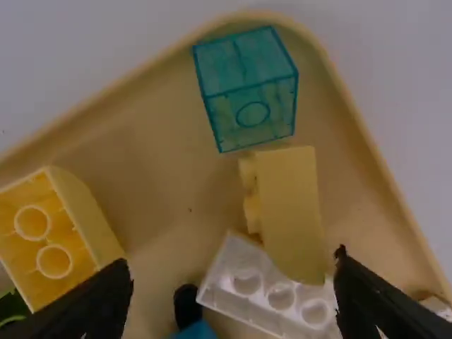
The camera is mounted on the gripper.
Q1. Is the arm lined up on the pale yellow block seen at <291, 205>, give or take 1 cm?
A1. No

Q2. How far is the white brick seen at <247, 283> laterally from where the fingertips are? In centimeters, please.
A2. 0.6 to the right

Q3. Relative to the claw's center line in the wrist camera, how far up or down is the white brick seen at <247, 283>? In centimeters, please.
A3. 1.9 down

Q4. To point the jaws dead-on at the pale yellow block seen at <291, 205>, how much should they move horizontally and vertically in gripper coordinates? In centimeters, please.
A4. 1.9 to the right and 2.3 up

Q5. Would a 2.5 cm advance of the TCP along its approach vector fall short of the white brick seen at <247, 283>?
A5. No

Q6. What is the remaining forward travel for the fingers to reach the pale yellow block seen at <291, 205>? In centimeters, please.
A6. 0.7

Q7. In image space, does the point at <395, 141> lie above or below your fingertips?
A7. Above

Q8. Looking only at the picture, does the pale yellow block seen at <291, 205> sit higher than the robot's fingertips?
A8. Yes

